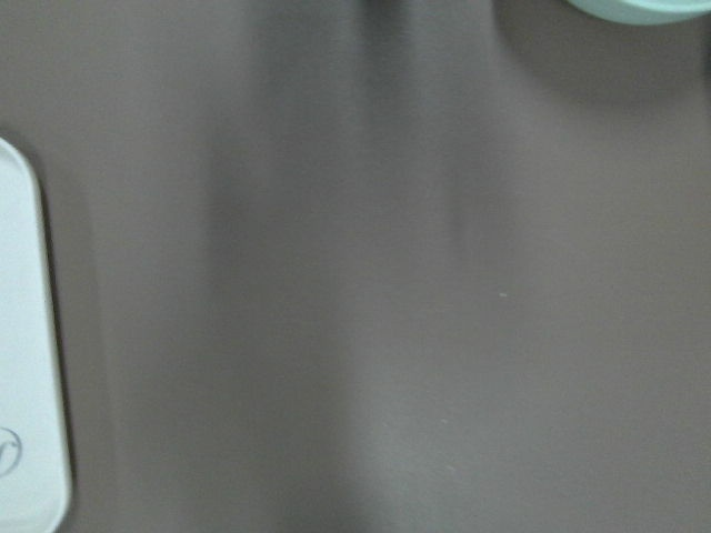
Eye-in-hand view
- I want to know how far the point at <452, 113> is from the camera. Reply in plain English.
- From where the picture was taken, the point at <452, 113> is about 27.5 cm away.
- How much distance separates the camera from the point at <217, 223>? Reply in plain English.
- Relative to the camera, the point at <217, 223> sits at a depth of 27.6 cm.
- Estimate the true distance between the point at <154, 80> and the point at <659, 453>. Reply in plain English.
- The distance separating the point at <154, 80> and the point at <659, 453> is roughly 33.8 cm.
